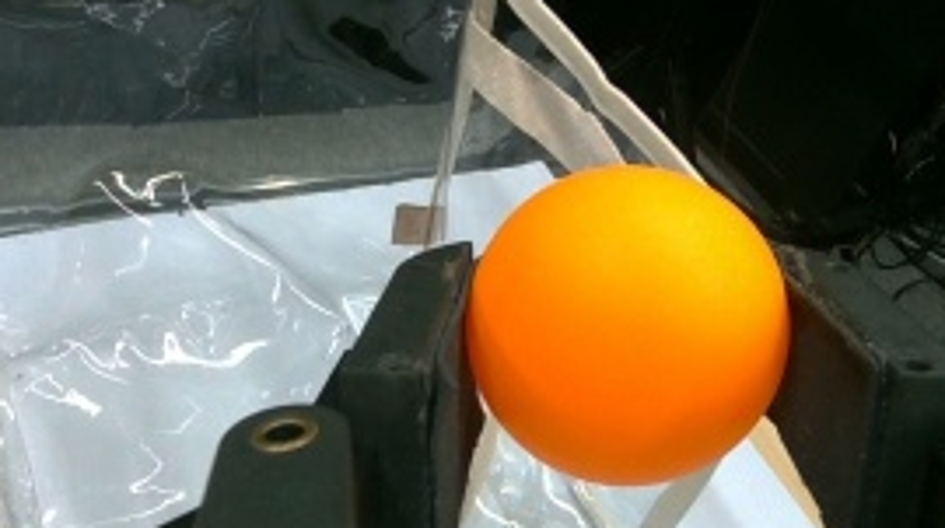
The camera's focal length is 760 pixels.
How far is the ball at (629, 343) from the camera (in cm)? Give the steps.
Physical size: about 3.8 cm
Opposite edges: (498, 227), (741, 443)
Size in pixels = sqrt((741 - 498)^2 + (443 - 227)^2) = 325 px
Depth = focal length * physical size / size in pixels = 760 * 3.8 / 325 = 8.9 cm
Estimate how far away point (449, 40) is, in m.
0.36
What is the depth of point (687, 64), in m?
1.48
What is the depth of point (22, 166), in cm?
30.9
